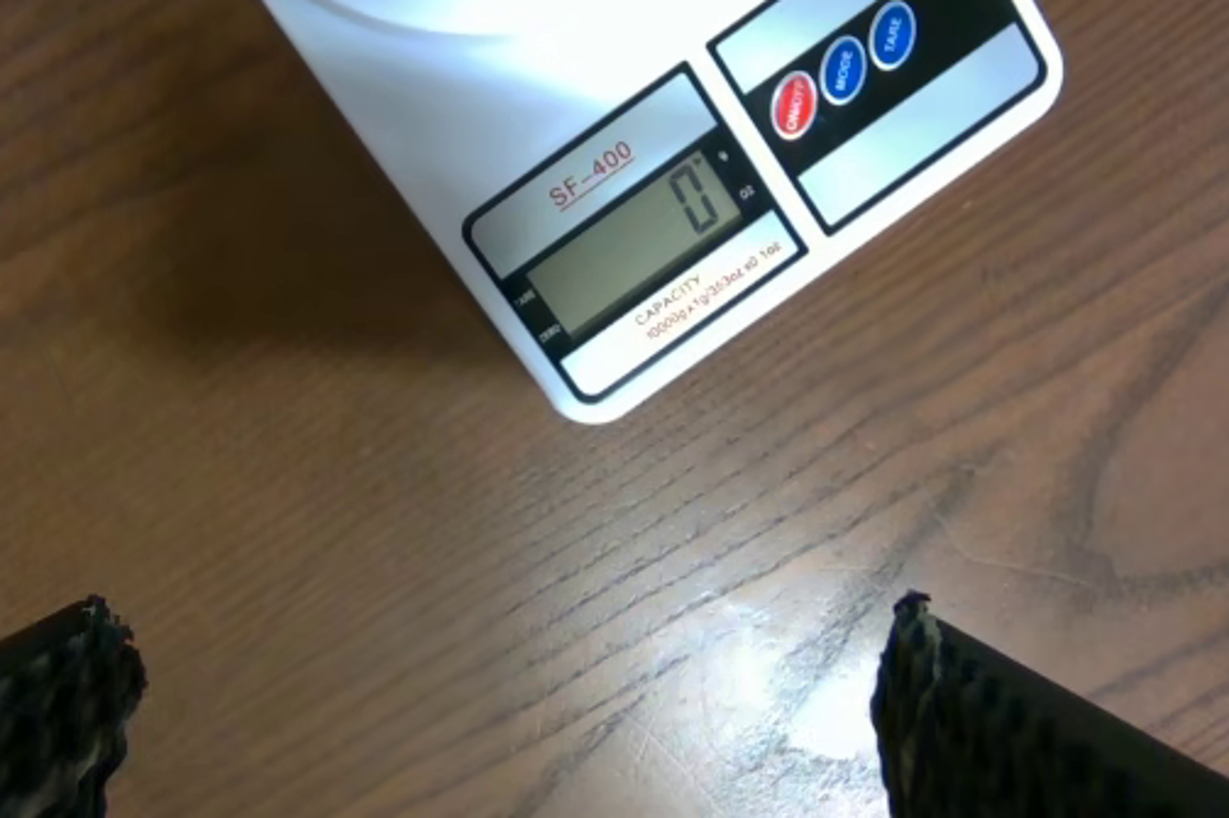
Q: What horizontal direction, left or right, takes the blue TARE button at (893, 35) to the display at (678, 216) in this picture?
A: left
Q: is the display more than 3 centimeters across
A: no
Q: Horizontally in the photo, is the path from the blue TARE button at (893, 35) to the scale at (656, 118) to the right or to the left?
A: left
